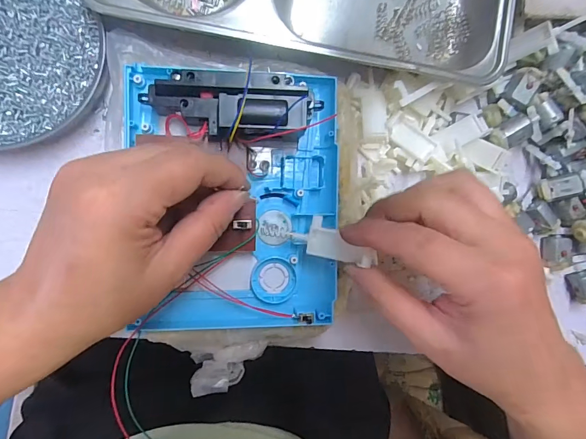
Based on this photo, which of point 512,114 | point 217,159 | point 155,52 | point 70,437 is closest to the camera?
point 217,159

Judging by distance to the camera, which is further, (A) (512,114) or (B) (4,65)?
(A) (512,114)

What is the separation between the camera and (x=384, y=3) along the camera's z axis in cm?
27.5

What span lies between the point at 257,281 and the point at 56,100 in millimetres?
179

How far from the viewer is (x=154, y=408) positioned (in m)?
0.33

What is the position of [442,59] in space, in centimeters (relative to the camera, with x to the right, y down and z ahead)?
(11.6, -12.4, 28.5)

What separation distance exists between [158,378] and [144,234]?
23.0 cm

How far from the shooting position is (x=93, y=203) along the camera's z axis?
14.9 cm

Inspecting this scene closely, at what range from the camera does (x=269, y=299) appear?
247 mm

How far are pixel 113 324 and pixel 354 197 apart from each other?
0.539ft

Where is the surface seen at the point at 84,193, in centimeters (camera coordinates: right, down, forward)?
(-8.5, -1.1, 15.0)

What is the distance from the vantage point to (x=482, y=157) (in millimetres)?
271

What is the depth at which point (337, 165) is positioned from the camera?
9.41 inches

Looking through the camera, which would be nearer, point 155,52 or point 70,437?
point 155,52

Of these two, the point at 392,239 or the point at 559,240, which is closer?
the point at 392,239

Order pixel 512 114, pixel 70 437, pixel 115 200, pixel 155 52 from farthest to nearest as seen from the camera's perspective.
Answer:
pixel 70 437 > pixel 512 114 > pixel 155 52 > pixel 115 200

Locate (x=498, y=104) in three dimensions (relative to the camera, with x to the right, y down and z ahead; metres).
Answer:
(0.155, -0.087, 0.277)

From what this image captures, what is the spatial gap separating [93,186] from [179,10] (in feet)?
0.57

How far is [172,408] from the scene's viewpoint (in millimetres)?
341

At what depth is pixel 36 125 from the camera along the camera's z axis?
0.798 feet

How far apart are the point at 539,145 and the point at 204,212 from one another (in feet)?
0.89

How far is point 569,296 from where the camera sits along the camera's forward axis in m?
0.32

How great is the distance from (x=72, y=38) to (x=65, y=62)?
1.7 centimetres
